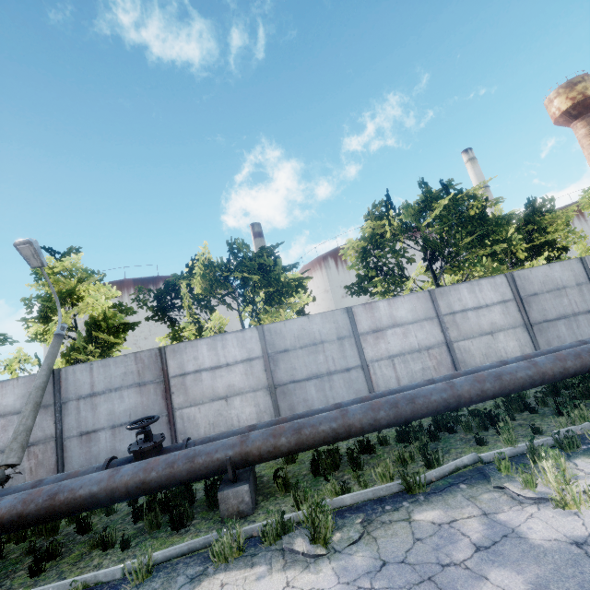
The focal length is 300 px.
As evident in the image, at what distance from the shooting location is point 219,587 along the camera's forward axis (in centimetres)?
362

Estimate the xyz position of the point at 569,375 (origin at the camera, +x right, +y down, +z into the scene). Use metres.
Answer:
(6.00, 1.77, 6.46)

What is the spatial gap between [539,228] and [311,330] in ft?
40.3

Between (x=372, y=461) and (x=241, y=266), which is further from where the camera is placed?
(x=241, y=266)

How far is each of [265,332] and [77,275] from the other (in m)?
12.0

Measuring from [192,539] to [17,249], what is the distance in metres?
8.75

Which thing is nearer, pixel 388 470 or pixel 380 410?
pixel 388 470

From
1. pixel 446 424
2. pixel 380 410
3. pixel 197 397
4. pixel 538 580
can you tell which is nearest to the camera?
pixel 538 580

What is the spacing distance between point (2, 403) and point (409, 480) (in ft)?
33.9

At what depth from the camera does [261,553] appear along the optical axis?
4.10 m

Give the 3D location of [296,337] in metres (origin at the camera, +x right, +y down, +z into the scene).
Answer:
(0.04, 1.33, 9.12)

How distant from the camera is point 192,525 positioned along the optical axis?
5430 mm

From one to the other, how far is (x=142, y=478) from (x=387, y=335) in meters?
7.30

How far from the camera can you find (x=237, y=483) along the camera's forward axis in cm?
550

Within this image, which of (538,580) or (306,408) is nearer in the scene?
(538,580)

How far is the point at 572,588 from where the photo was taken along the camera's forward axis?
258cm

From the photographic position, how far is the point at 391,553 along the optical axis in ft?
11.5

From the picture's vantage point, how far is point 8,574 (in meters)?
5.17

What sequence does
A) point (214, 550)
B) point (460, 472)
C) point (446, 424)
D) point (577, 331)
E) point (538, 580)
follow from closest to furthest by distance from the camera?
point (538, 580) → point (214, 550) → point (460, 472) → point (446, 424) → point (577, 331)

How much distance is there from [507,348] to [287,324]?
7.23 metres

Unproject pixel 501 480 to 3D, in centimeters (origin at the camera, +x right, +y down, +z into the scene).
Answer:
(308, 278, 441)

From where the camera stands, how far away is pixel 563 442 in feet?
16.1

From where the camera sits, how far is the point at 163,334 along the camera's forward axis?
232ft
